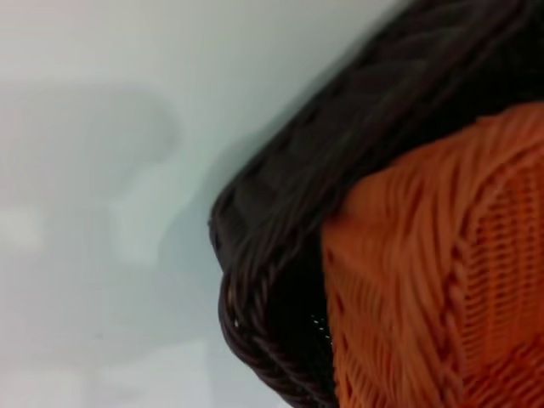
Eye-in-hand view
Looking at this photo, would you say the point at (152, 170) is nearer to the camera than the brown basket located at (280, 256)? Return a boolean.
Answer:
False
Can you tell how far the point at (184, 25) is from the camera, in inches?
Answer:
9 in.
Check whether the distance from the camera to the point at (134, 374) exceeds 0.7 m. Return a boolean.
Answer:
False
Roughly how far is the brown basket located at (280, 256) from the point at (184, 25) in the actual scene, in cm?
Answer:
11 cm.
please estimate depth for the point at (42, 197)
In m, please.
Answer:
0.23 m.
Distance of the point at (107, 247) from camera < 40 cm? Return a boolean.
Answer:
True
